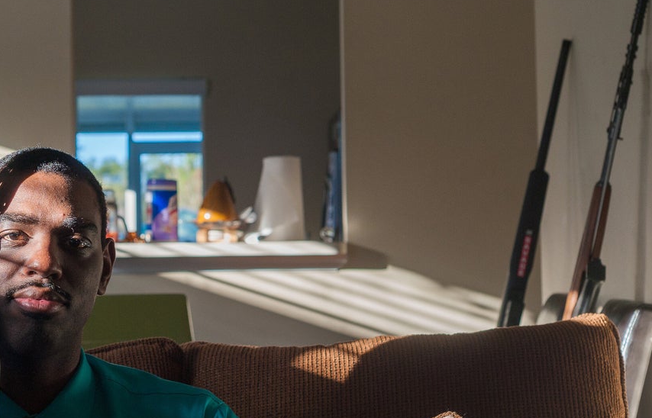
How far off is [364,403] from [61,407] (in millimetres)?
471

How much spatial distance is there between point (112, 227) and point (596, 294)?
2.13 metres

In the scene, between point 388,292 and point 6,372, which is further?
point 388,292

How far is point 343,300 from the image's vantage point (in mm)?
3717

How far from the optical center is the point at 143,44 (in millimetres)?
6699

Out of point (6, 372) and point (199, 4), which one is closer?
point (6, 372)

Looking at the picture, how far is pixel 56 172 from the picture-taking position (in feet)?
4.08

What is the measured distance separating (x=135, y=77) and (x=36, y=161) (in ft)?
18.6

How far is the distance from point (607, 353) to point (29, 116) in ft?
8.91

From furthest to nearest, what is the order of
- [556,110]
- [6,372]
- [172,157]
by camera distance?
[172,157], [556,110], [6,372]

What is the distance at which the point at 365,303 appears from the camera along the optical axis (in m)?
3.72

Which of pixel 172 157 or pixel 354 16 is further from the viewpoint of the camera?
pixel 172 157

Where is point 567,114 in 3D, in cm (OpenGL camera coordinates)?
(87, 34, -333)

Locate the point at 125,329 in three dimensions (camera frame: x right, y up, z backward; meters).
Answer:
(-0.54, -0.33, -2.41)

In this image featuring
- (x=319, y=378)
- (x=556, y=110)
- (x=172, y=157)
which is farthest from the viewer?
(x=172, y=157)

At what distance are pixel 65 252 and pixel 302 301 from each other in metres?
2.53

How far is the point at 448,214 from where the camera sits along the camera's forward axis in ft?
12.3

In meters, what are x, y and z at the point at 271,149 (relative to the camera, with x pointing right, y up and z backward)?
(-0.41, 0.44, -6.81)

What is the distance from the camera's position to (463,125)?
3.77 metres

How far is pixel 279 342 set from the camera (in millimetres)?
3694

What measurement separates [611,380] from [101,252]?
827mm

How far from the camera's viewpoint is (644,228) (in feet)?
8.24

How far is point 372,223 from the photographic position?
3.72 meters
